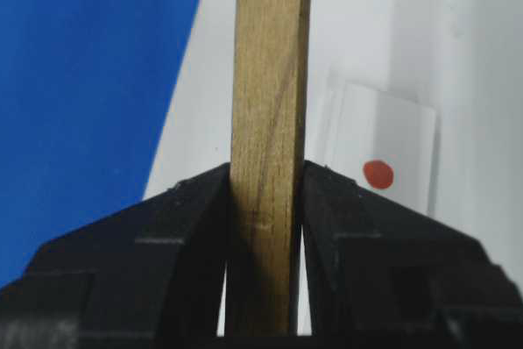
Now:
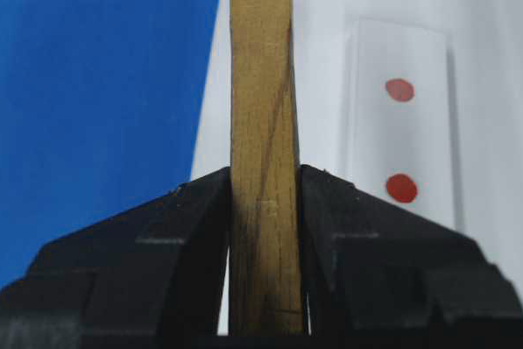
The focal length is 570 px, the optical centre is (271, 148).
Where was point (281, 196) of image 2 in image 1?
moved
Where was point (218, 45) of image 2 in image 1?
[183, 87]
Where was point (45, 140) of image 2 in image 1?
out of view
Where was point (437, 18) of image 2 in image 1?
[429, 86]
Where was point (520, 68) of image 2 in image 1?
[507, 156]
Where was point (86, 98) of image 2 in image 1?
[18, 134]
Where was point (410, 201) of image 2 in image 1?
hidden
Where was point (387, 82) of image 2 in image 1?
[365, 163]
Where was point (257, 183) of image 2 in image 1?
moved
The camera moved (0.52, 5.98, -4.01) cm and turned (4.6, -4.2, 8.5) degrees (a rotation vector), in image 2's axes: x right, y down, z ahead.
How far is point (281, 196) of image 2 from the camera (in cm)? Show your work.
Same point in image 1: it moved, so can't triangulate
Estimated depth ≈ 12.9 cm
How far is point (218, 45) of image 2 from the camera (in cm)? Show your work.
Same point in image 1: (183, 87)
Lens distortion: small
Without the rotation = (183, 87) rotated by (-4.6, 4.2, -8.5) degrees = (221, 144)
Parallax in y = 144 - 45 = 99 px
Pixels from centre = 144 - 148 = -4 px
Depth = (focal length × move down - pixels from centre × move ahead) / parallax = (570 × 5.98 - (-4) × (-4.01)) / 99 = (3408.6 - 16.04) / 99 = 3392.56 / 99 = 34.3 cm
